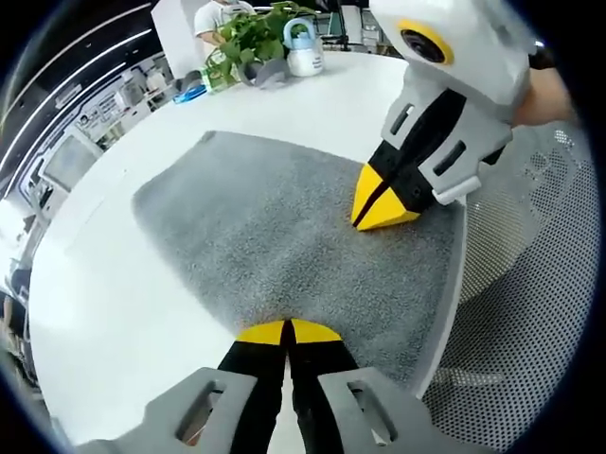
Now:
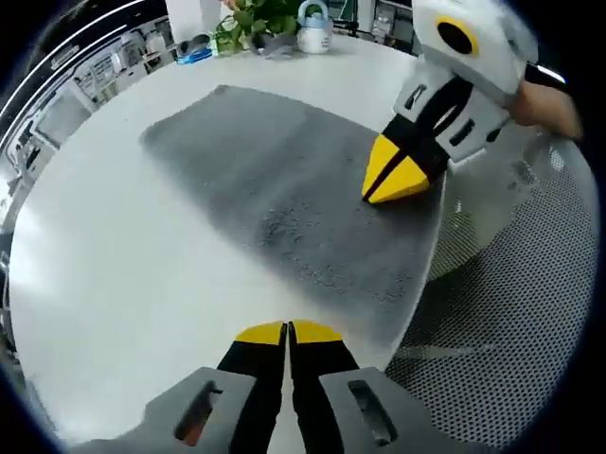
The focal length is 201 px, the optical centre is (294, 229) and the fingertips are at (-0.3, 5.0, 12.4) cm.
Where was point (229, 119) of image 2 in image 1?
[218, 174]
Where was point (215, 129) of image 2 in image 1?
[203, 188]
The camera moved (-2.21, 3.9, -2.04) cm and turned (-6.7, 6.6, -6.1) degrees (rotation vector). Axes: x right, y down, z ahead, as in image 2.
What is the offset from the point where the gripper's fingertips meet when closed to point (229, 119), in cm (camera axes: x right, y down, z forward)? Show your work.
Same point in image 1: (218, 174)
Lens distortion: too large to triangulate
Estimated depth: about 22.5 cm
Right of the camera: about -8.6 cm
Down from the camera: about -14.4 cm
Offset = (right, down, depth) - fingertips = (-8.6, -14.4, 22.5) - (-0.3, 5.0, 12.4) = (-8.3, -19.4, 10.1) cm
If I closed now, would that point be between the fingertips? no
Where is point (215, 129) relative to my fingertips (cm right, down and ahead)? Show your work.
Same point in image 1: (203, 188)
Lens distortion: too large to triangulate
Estimated depth: about 21.4 cm
Right of the camera: about -9.9 cm
Down from the camera: about -12.6 cm
Offset = (right, down, depth) - fingertips = (-9.9, -12.6, 21.4) - (-0.3, 5.0, 12.4) = (-9.6, -17.6, 9.0) cm
If I closed now, would that point be between the fingertips? no
